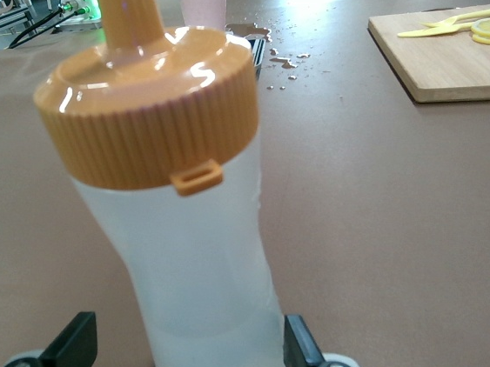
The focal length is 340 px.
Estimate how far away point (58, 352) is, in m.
0.12
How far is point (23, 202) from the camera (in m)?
0.32
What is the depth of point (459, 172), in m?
0.27
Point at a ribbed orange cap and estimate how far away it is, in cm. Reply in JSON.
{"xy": [151, 107], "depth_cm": 6.0}
